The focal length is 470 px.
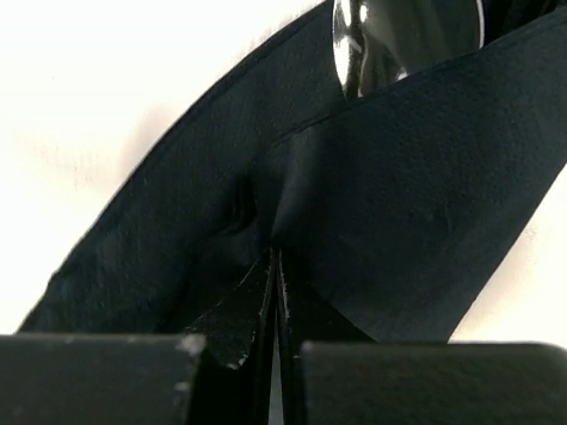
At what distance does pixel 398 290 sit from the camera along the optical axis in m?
0.138

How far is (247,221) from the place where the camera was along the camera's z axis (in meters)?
0.150

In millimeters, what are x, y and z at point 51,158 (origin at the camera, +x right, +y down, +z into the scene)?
(-87, -20, 174)

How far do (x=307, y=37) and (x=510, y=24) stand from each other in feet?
0.154

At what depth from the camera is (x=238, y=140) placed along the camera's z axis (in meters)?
0.138

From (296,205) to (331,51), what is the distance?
0.146ft

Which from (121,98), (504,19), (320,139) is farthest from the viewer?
(121,98)

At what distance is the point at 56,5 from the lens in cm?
14.4

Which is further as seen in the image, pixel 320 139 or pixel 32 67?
pixel 32 67

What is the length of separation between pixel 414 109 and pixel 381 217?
0.102 ft

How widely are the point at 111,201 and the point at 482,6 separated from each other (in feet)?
0.431

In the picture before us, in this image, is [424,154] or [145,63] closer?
[424,154]

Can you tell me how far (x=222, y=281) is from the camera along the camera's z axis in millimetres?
164

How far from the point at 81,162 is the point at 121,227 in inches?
1.08

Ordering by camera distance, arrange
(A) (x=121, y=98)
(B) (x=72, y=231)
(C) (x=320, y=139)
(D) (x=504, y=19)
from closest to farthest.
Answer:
(D) (x=504, y=19), (C) (x=320, y=139), (A) (x=121, y=98), (B) (x=72, y=231)

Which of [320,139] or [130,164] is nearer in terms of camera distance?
[320,139]

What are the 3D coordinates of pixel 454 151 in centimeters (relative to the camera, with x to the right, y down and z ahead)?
(4.2, -1.5, 11.6)

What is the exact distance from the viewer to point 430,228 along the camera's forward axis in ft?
0.412

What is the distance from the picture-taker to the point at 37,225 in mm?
193

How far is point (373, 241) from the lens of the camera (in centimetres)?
13.3

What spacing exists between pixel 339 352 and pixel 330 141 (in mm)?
98

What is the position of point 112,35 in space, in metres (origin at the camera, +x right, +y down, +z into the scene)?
(-0.052, -0.054, 0.141)

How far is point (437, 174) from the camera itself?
0.119 m
